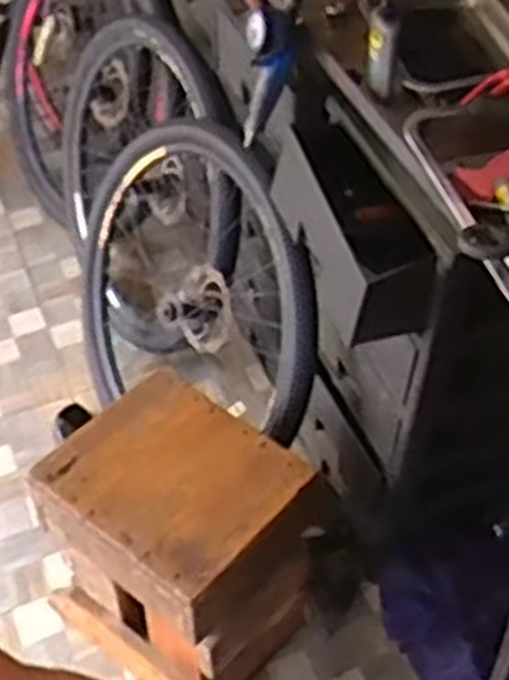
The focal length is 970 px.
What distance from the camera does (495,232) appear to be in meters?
0.834

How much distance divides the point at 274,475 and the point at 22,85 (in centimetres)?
147.3

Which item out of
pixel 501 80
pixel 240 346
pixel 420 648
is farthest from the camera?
pixel 240 346

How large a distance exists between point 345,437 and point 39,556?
0.559 meters

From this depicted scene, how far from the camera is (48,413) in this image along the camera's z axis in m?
1.944

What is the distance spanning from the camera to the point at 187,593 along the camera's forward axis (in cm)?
124.3

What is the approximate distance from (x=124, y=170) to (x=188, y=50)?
0.814 ft

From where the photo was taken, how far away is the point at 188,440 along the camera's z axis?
140.8cm

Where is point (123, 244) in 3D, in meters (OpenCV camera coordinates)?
(-0.261, -0.196, 2.022)

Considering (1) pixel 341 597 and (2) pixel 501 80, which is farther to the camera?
(1) pixel 341 597

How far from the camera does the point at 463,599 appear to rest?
1529 millimetres

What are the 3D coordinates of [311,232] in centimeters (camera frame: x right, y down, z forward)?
(7.6, -14.3, 128.8)

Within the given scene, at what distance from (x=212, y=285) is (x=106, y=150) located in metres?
0.545

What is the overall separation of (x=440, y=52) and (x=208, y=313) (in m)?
0.618

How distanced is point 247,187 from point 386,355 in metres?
0.354

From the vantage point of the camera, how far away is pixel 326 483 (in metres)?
1.762

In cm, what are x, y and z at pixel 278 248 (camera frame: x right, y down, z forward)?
(3.9, -14.1, 148.9)

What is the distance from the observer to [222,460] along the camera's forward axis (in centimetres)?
138.7

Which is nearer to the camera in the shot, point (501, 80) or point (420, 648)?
point (501, 80)

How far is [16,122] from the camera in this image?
8.060 ft

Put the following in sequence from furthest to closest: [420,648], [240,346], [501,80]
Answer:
[240,346] > [420,648] > [501,80]

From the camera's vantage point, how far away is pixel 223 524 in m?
1.300
